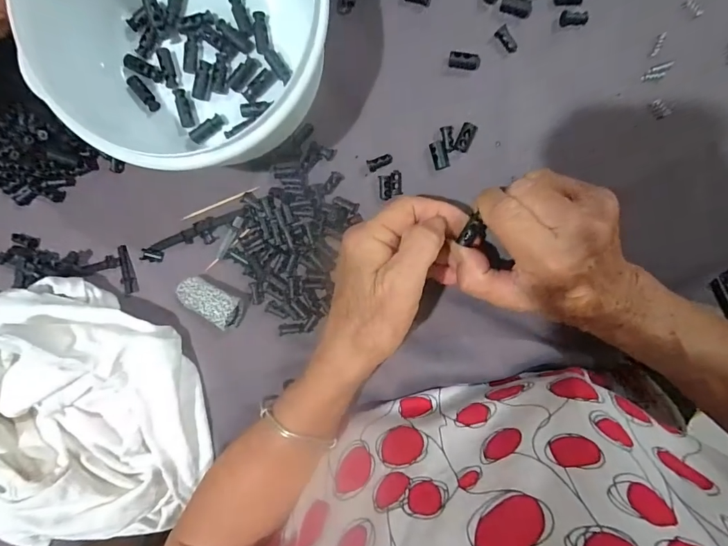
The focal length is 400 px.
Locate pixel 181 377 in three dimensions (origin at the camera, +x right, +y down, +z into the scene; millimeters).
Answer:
(-133, 76, 290)

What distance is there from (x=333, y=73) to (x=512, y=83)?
120 mm

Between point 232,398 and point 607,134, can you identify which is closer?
point 607,134

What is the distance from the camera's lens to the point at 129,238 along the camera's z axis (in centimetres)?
29.2

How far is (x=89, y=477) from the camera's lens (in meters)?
0.282

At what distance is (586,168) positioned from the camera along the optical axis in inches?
10.86

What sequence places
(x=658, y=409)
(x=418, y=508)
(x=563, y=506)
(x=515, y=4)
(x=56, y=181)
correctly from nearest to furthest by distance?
(x=563, y=506), (x=418, y=508), (x=515, y=4), (x=56, y=181), (x=658, y=409)

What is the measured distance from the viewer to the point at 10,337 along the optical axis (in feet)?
0.771

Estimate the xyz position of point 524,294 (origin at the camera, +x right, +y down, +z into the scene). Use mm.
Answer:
(97, 13, 241)

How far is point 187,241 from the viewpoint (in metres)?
0.289

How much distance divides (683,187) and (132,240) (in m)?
0.392

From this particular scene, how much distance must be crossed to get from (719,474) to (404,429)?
165 millimetres

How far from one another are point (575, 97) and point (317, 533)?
1.034 ft

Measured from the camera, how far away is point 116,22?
0.259 m

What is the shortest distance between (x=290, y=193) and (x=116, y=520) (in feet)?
0.851

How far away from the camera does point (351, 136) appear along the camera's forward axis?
27.8 centimetres

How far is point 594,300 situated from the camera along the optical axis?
0.230 metres

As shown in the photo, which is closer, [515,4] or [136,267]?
[515,4]

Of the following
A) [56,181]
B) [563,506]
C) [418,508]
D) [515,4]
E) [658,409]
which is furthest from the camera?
[658,409]

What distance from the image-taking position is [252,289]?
0.290m

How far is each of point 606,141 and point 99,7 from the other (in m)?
0.337

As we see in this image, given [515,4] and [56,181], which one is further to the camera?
[56,181]

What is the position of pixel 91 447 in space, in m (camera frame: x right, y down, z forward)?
(-0.195, 0.125, 0.285)
